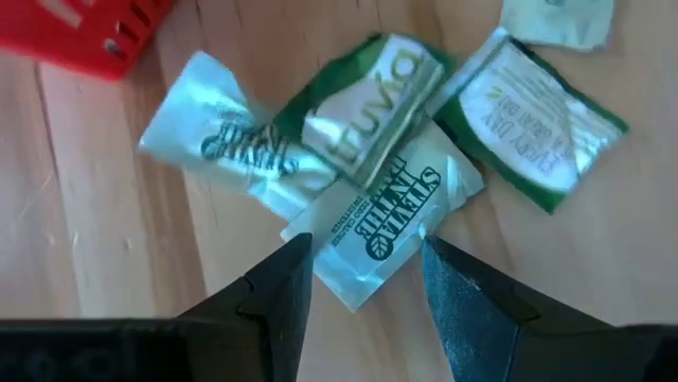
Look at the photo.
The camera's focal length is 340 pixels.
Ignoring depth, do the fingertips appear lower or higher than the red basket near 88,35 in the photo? lower
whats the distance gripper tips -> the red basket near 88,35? 109 mm
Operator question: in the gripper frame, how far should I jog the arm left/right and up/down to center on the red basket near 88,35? 86 mm left and 65 mm up
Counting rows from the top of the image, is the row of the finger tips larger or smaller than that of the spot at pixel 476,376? smaller
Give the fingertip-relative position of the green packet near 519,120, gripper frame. 47 mm right, 40 mm up and 14 mm forward
